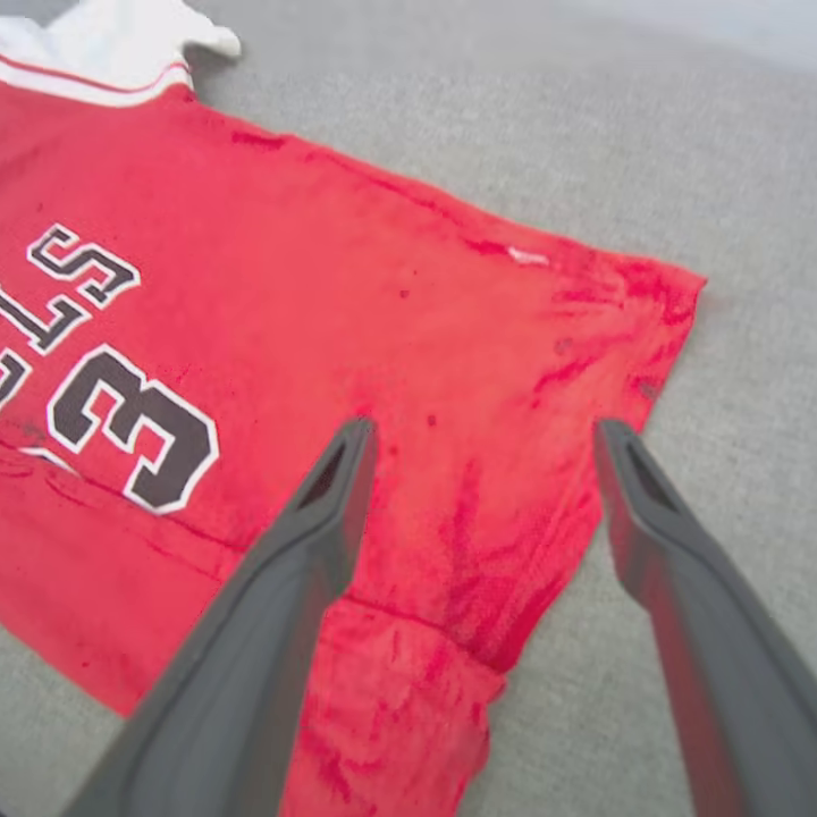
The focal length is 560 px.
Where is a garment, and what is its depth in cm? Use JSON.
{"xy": [234, 291], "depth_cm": 24.8}
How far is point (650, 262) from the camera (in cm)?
23.7
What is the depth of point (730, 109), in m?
0.297
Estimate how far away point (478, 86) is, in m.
0.304
